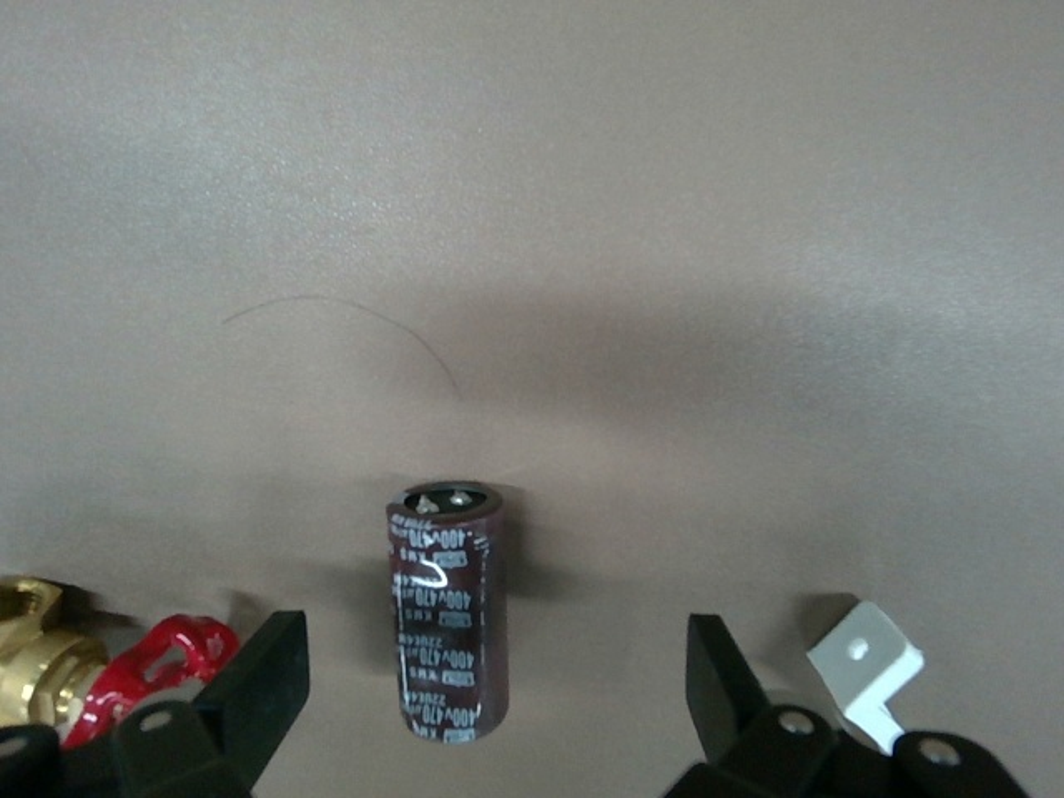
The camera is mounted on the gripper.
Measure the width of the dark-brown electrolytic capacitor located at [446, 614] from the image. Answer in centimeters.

~2.8 cm.

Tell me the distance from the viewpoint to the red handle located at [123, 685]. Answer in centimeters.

~14.6 cm.

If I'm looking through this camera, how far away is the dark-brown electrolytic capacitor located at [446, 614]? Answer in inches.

~6.2 in.

